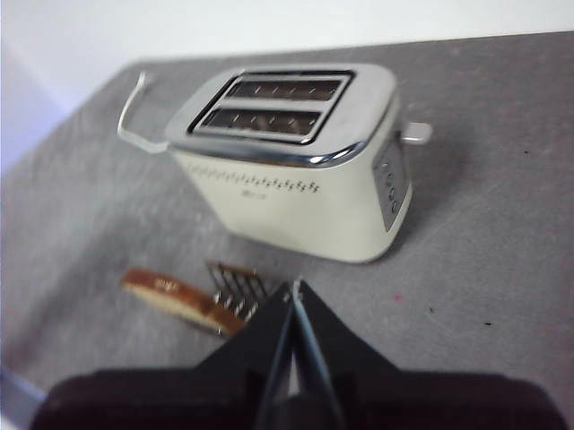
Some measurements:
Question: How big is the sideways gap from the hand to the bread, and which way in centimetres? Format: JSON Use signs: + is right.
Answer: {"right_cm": -10.6}

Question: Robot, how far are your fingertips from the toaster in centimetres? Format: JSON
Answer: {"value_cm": 26.0}

